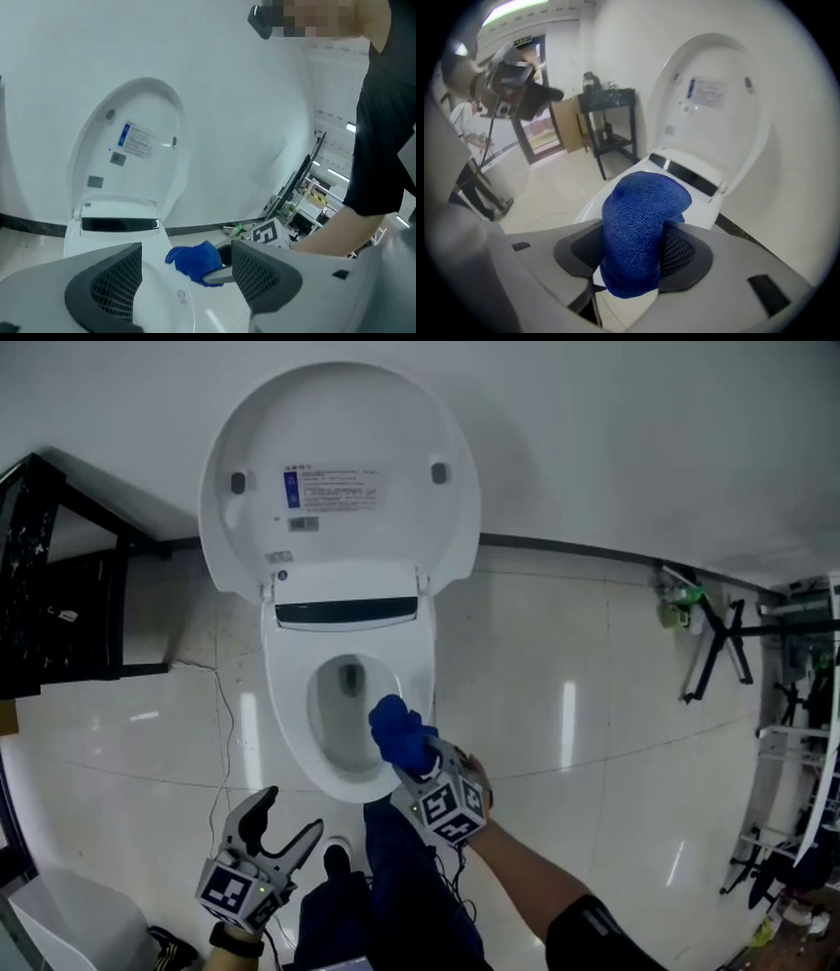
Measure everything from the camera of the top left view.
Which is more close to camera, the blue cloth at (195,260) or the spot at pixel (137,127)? blue cloth at (195,260)
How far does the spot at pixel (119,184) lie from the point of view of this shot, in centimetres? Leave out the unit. 39.9
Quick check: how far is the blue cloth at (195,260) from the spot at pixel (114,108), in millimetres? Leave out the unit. 477
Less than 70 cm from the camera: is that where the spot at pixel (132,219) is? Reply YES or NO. YES
